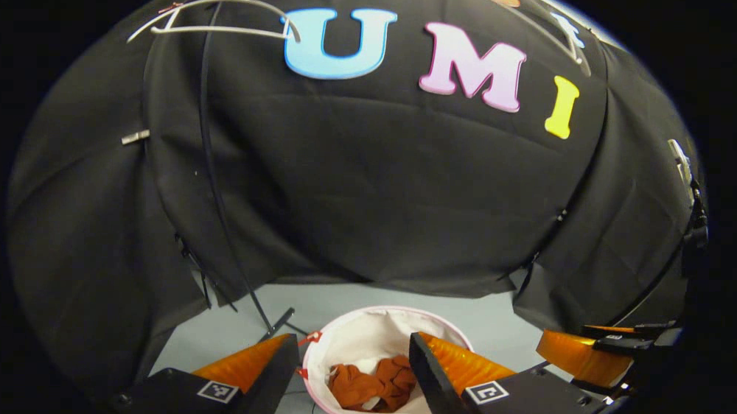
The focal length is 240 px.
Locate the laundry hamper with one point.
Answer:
[355, 331]

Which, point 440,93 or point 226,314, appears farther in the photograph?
point 226,314

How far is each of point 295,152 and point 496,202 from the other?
71.8cm

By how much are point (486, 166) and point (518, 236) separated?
0.442m

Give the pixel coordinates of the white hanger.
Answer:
(215, 25)

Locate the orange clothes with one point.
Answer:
(373, 384)

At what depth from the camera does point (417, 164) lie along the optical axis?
2.315 feet

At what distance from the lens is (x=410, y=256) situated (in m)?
0.926

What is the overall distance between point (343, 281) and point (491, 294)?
85.8cm

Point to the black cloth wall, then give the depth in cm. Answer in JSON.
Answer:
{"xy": [362, 182], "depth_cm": 73.4}

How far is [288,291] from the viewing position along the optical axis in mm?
1037

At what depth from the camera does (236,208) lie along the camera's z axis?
76.2cm

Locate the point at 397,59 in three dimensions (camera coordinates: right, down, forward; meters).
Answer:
(0.088, -0.475, 0.537)

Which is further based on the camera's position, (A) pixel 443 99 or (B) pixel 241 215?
(B) pixel 241 215

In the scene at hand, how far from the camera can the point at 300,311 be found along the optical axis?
0.949m

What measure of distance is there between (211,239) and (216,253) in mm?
77

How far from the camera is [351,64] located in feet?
1.761

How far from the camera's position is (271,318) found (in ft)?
2.935

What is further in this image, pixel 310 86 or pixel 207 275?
pixel 207 275

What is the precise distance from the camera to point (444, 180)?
734 mm

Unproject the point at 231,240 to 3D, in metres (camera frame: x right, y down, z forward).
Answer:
(-0.363, 0.094, 0.546)
